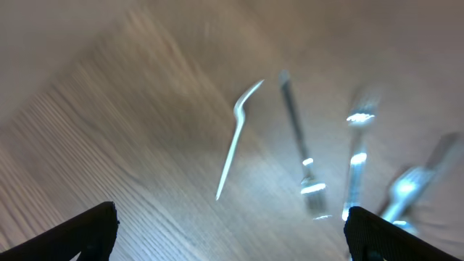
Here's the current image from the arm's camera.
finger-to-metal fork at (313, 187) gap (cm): 25.5
